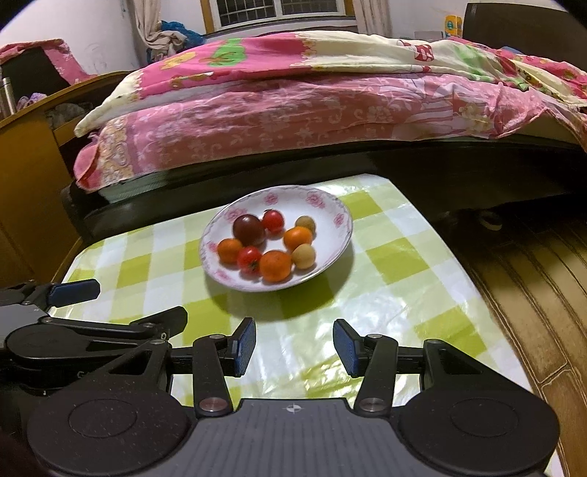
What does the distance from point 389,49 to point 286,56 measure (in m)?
0.18

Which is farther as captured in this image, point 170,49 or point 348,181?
point 170,49

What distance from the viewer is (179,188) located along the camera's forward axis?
1.288 ft

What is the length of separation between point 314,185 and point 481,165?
0.35 m

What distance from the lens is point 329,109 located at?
359 mm

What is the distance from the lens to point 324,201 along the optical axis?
0.35 meters

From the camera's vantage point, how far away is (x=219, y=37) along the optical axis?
188.5 centimetres

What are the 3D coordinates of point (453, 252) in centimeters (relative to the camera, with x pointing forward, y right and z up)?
(65.4, 43.0, 1.7)

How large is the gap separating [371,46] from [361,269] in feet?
1.28

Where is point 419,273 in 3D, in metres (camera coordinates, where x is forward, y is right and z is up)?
(0.273, 0.134, -0.016)

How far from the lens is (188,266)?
0.34 meters

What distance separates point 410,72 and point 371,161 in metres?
0.19

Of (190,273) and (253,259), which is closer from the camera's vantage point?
(253,259)

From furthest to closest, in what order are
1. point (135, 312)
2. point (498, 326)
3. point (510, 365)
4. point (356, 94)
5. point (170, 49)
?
1. point (170, 49)
2. point (356, 94)
3. point (135, 312)
4. point (498, 326)
5. point (510, 365)

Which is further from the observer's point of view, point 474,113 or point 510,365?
point 474,113

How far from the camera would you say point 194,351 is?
0.08m

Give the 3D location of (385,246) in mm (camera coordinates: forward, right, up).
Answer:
(310, 105, 14)

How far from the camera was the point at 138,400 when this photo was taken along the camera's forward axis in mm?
51

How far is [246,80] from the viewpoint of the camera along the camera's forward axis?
1.158 feet

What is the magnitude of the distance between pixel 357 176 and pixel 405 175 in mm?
94

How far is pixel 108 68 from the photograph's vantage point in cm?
136.5

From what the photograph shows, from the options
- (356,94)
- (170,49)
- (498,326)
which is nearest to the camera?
(498,326)

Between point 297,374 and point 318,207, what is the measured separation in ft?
0.71
